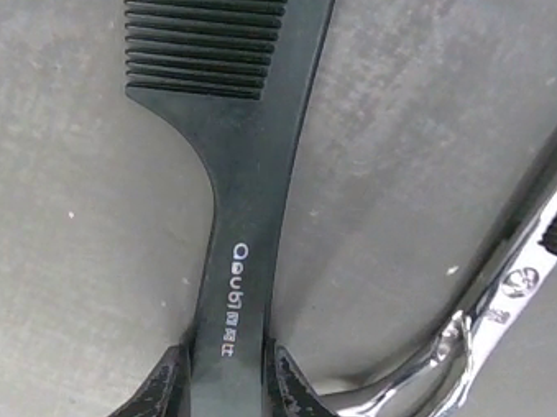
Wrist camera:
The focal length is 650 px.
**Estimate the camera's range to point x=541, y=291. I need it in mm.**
149

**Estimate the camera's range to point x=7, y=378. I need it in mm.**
148

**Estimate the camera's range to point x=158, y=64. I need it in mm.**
115

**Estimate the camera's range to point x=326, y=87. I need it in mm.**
121

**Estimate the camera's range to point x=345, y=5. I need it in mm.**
115

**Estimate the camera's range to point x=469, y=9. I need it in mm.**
117

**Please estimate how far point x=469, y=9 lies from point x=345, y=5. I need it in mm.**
22

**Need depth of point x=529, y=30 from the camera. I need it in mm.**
120

